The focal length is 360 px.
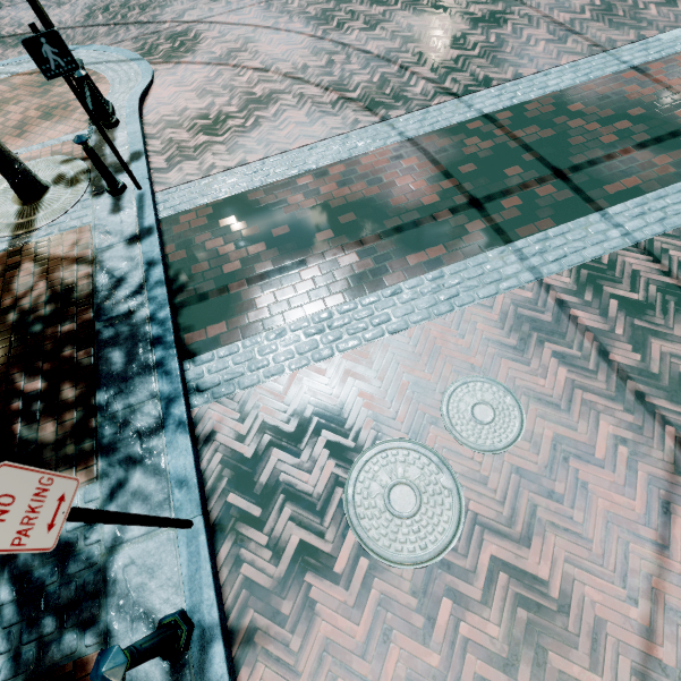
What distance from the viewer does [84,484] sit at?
3411 mm

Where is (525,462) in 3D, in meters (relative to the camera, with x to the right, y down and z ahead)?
(1.66, 1.10, 3.34)

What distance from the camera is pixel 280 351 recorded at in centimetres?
405

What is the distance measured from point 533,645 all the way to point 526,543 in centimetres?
66

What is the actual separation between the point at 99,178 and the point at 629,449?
303 inches

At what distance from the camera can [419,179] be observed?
5.23m

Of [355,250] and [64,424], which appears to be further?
[355,250]

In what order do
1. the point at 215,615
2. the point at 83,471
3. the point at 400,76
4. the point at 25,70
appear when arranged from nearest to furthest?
the point at 215,615 → the point at 83,471 → the point at 400,76 → the point at 25,70

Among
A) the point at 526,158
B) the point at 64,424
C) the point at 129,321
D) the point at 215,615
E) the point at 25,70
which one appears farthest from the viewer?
the point at 25,70

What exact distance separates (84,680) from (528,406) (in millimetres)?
4287

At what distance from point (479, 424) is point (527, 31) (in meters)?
7.97

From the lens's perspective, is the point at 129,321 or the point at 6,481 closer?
the point at 6,481

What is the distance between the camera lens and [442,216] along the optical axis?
4.84 metres

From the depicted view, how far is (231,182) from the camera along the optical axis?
5.52 meters

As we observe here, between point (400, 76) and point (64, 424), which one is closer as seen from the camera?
point (64, 424)

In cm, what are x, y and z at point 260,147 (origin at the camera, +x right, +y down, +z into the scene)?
(-133, -318, 588)

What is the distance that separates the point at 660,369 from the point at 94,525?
5.52 metres

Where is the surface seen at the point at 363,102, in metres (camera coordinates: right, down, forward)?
(0.39, -4.17, 6.27)

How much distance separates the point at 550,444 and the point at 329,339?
7.77ft

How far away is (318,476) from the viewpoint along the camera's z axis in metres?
3.40

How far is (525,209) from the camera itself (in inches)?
189

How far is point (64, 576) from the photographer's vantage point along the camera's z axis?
9.95 feet

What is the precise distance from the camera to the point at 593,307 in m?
4.04
